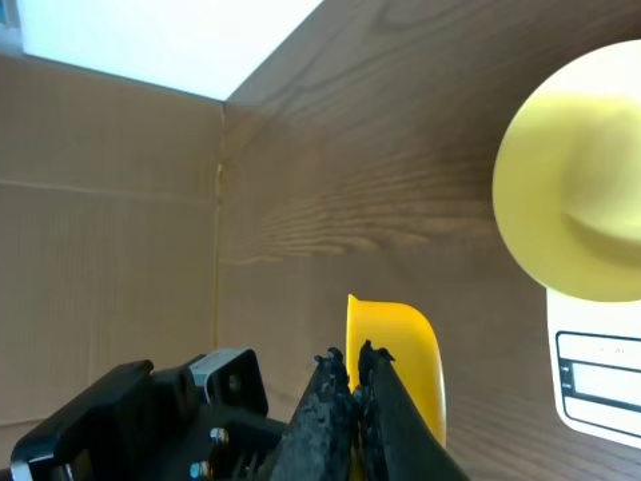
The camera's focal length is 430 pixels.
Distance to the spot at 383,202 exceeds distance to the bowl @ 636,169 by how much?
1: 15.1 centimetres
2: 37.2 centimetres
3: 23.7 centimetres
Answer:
3: 23.7 centimetres
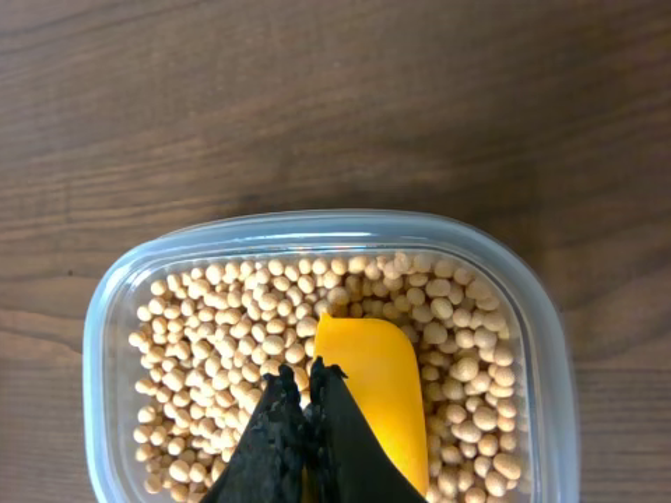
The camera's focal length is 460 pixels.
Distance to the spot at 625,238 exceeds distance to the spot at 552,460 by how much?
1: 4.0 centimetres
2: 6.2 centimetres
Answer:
2: 6.2 centimetres
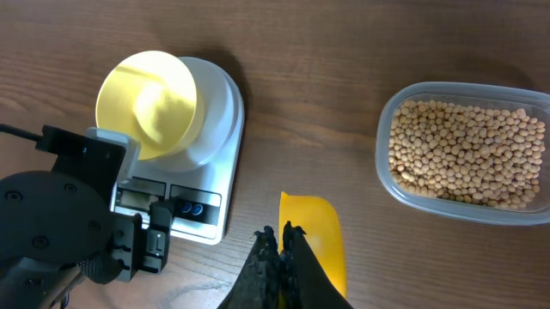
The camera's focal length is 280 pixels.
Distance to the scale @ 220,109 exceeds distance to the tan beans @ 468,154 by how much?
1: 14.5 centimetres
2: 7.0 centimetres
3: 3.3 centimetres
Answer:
2: 7.0 centimetres
